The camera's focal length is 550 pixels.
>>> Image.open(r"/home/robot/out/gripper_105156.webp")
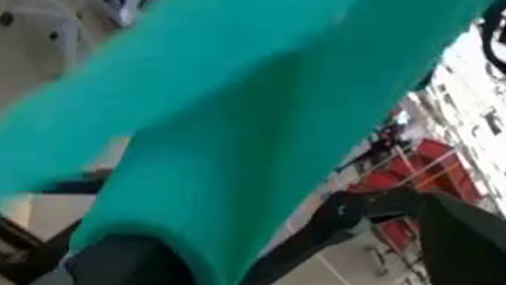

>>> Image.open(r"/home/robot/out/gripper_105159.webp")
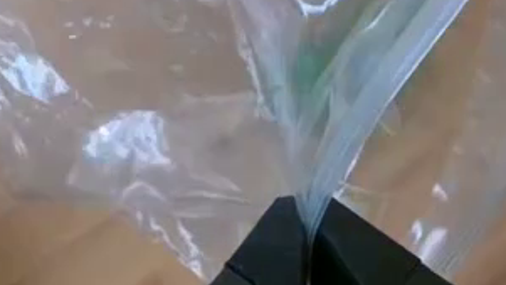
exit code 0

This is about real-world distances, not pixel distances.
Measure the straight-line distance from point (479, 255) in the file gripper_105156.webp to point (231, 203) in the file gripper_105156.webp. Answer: roughly 4.0 cm
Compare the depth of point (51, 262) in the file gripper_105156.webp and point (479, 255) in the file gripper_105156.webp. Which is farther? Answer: It's point (51, 262) in the file gripper_105156.webp.
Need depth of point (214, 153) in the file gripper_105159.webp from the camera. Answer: That's 33.9 cm.
